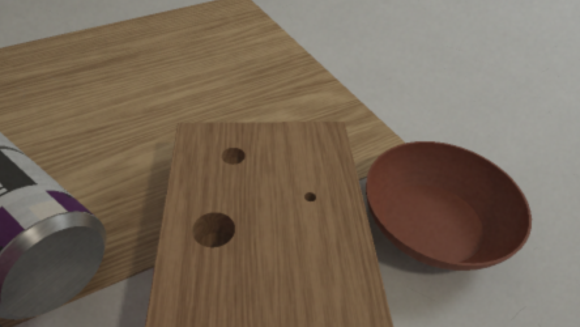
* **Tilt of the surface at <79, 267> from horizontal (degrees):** 90
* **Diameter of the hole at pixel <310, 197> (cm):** 0.6
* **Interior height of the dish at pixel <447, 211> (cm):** 2.2
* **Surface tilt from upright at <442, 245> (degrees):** 90
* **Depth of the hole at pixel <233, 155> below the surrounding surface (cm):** 0.7
